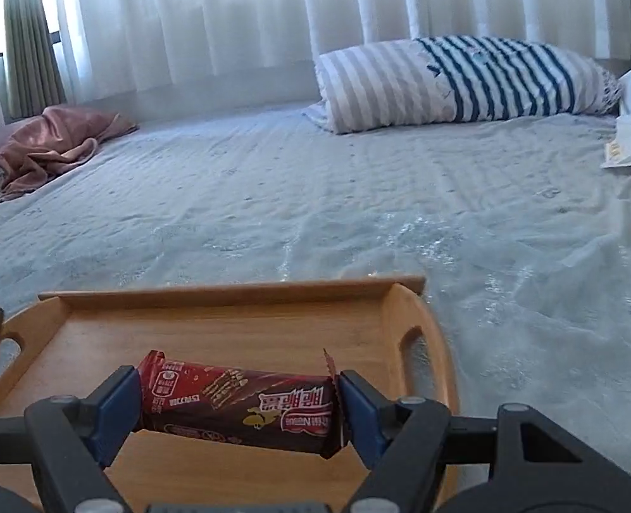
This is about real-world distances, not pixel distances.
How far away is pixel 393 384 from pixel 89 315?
0.946ft

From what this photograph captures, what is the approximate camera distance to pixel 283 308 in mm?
403

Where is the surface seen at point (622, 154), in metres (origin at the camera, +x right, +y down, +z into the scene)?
(0.584, -0.186, 0.735)

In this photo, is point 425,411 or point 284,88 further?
point 284,88

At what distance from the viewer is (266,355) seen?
1.139 feet

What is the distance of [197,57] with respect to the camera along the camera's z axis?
5.008 feet

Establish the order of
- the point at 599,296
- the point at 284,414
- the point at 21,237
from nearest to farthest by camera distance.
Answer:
the point at 284,414 < the point at 599,296 < the point at 21,237

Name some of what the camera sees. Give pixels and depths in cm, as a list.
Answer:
- dark red chocolate wafer bar (245, 406): 13.1 cm

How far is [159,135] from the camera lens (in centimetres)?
136.9

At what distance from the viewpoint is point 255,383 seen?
137mm

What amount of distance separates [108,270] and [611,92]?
1327 mm

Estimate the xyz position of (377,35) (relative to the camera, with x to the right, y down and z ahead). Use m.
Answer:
(0.229, -0.737, 1.461)

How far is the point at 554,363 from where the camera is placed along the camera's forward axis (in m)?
0.30

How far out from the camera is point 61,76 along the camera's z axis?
1522 millimetres

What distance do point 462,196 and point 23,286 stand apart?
58.7 centimetres

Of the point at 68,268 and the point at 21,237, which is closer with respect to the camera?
the point at 68,268

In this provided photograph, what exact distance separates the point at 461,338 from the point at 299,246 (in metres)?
0.22

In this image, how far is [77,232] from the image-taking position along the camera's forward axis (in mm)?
658
